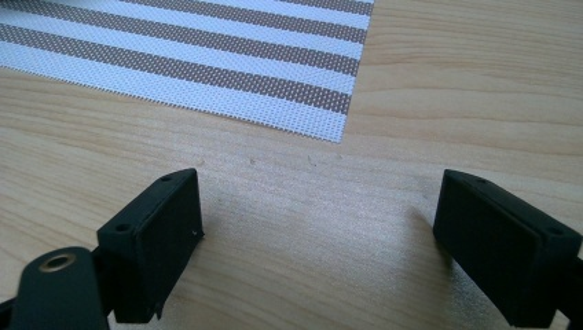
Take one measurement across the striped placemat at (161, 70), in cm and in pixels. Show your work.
True span ~ 15.6 cm
Opposite edges: (24, 70), (356, 70)
Apparent span = 356 - 24 = 332 px
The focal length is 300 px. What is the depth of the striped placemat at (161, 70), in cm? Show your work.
Distance = focal length * true span / apparent span = 300 * 15.6 / 332 = 14.1 cm
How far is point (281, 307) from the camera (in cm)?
9.1
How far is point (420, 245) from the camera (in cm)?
10.0
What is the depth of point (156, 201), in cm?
6.8
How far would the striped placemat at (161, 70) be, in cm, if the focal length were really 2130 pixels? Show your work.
Distance = focal length * true span / apparent span = 2130 * 15.6 / 332 = 100.1 cm
